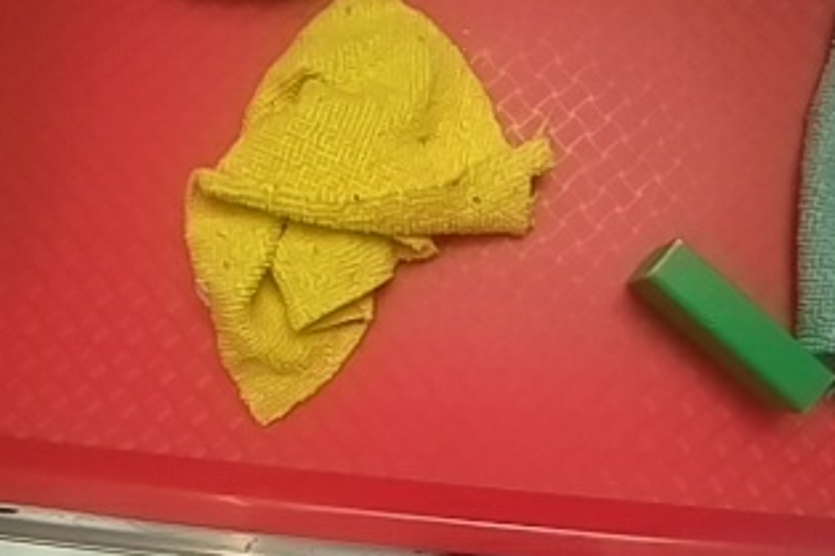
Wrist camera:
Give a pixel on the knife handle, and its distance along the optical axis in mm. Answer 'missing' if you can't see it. missing
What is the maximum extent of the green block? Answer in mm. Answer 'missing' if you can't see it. Approximately 64 mm.
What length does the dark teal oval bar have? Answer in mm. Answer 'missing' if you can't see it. missing
